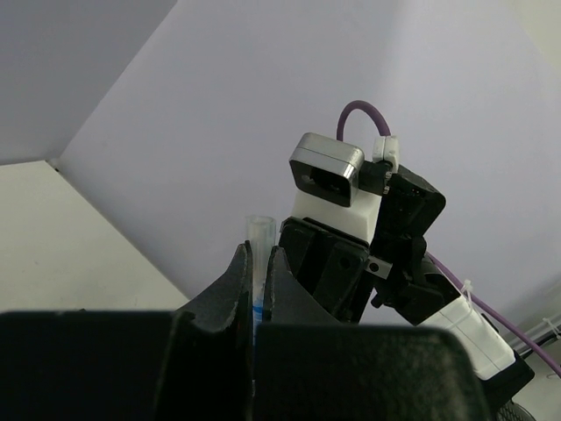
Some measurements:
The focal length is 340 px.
Camera distance of the surface at (429, 15)?
Approx. 63.7cm

how far apart the surface at (102, 118) and the surface at (375, 321)
Approx. 85.8cm

Is the surface at (121, 29) further back in the scene than the surface at (542, 248)? (Y/N)
N

Compute the norm of the vector from the surface at (429, 15) to the surface at (304, 25).
Approx. 23.3cm

How far away does the surface at (441, 319) sit from the point where this was shot?
Approx. 35.9cm

